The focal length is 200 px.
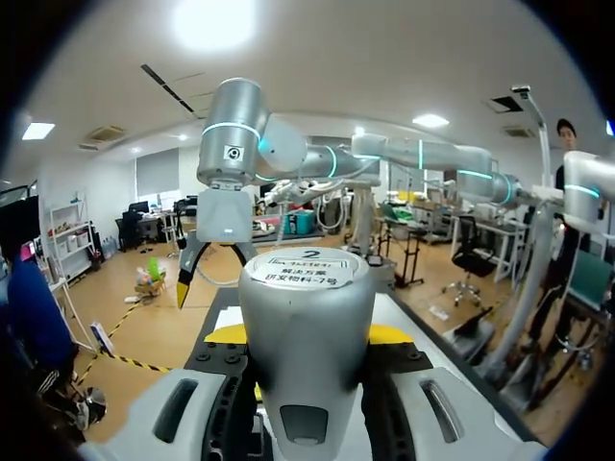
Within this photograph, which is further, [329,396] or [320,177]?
[320,177]

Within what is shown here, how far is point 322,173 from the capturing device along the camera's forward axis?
20.81 inches

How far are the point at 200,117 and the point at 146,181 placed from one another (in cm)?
273.5

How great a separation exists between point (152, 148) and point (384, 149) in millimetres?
5547

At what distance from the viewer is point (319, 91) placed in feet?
8.33

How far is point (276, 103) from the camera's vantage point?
2895 millimetres

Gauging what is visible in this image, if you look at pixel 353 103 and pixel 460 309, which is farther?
pixel 353 103

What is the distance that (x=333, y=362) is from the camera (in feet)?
0.21

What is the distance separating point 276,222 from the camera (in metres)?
1.91

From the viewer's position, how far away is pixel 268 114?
0.32m

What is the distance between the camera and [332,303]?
61 mm

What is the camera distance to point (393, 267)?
2.14 metres

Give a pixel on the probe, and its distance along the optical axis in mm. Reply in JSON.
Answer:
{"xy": [306, 318], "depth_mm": 60}

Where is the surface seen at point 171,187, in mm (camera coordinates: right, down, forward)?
(-3716, -1319, 4308)

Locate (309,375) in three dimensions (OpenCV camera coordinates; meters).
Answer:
(-0.001, 0.051, 0.064)

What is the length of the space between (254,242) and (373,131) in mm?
4362

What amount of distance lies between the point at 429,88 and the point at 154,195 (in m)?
6.39

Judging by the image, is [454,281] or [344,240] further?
[344,240]
